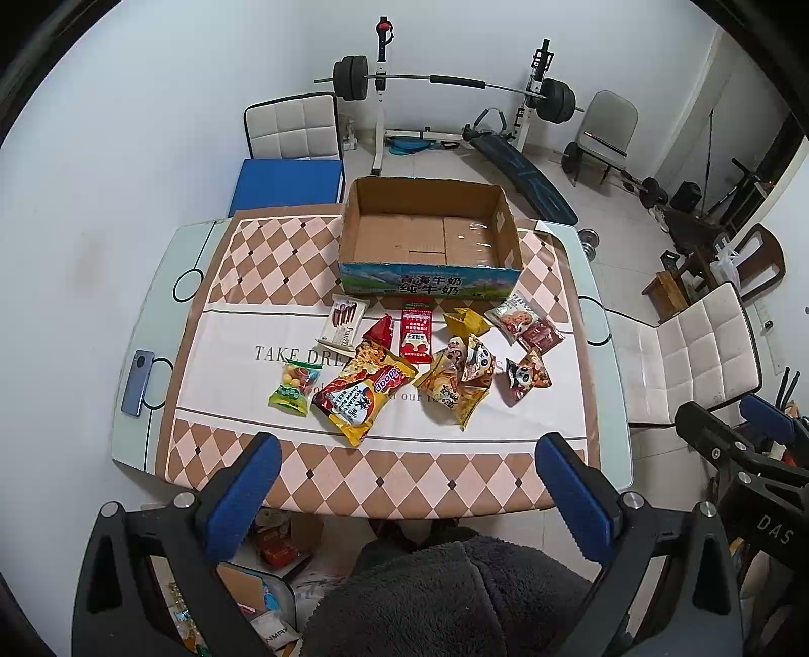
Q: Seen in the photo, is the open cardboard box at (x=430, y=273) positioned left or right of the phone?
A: Right.
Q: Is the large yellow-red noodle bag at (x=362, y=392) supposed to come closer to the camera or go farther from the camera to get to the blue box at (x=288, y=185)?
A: Farther.
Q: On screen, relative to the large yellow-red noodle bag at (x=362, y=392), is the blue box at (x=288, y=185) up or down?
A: Up.
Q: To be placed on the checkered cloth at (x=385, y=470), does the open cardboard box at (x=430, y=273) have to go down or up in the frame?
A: Down.
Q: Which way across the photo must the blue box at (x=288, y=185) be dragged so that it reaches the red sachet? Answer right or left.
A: Right.
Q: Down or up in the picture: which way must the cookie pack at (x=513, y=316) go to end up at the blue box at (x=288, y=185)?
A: Up.
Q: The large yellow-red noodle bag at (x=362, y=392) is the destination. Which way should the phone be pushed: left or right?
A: Right.
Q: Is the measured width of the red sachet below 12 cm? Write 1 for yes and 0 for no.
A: 1
